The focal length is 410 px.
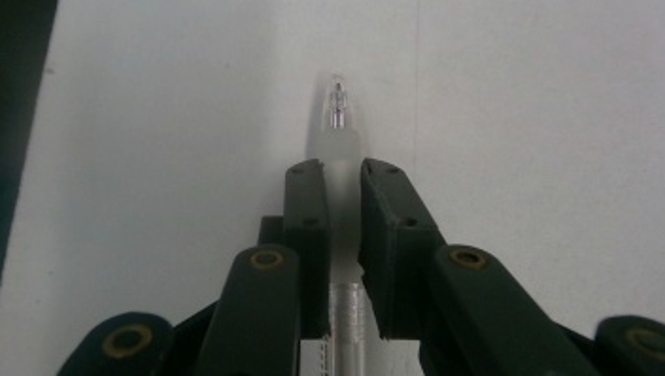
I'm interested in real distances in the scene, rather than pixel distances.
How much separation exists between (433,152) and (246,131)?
55 millimetres

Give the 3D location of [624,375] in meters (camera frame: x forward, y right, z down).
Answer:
(0.055, 0.037, 0.024)

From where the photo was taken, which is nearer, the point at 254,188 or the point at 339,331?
the point at 339,331

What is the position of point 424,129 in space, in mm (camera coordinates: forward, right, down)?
(122, 27, -17)

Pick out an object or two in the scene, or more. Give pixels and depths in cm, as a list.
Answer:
- slim translucent pen [337, 119]: 11.0 cm

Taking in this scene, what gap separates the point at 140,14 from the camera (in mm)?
118

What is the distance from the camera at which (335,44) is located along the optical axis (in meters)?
0.123

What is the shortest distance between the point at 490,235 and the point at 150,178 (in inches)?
3.83

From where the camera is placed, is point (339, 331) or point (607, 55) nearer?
point (339, 331)

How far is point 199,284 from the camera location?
0.109 meters

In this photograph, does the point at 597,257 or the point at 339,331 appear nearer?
the point at 339,331

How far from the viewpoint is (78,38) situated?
0.115 meters

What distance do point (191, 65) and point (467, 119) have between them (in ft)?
0.274

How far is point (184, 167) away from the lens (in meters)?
0.113

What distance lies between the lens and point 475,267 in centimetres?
6.9

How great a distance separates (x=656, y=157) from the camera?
0.128 metres

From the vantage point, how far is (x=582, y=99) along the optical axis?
12.8cm

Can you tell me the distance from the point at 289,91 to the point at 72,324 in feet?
0.284
